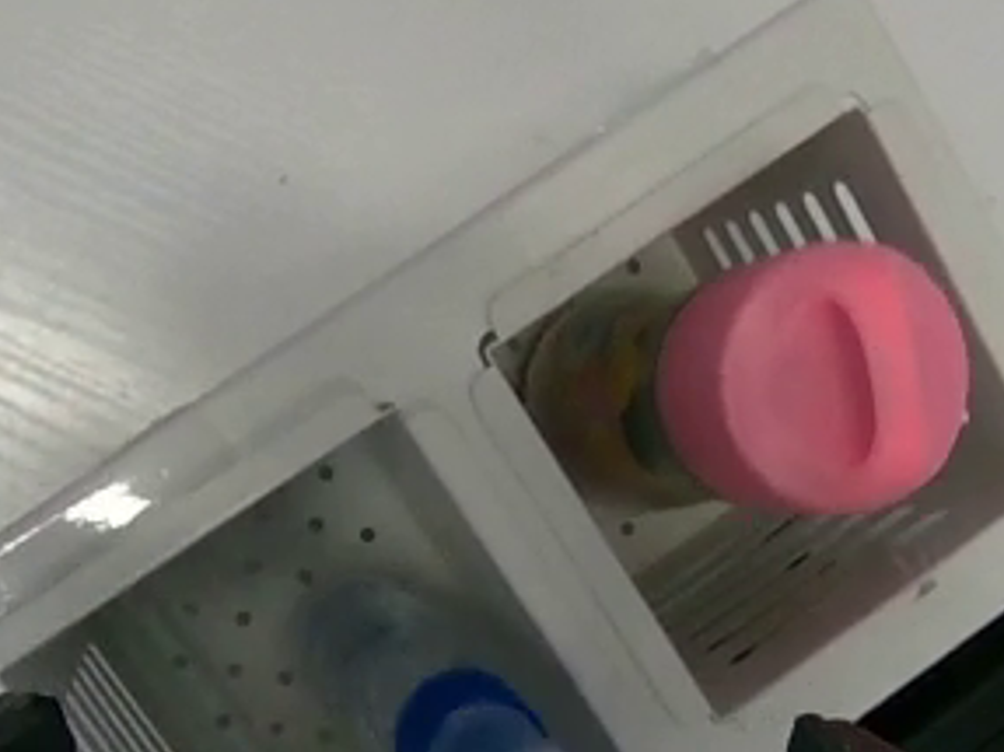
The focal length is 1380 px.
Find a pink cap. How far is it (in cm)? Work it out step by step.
Location: (816, 362)
Edges: (659, 379), (967, 379)
Apparent size = 967 - 659 = 308 px
True size ~ 4.8 cm
Depth = focal length * true size / apparent size = 1380 * 4.8 / 308 = 21.5 cm
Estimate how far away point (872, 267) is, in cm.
20.8
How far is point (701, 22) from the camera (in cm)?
34.8
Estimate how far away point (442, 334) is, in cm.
21.6
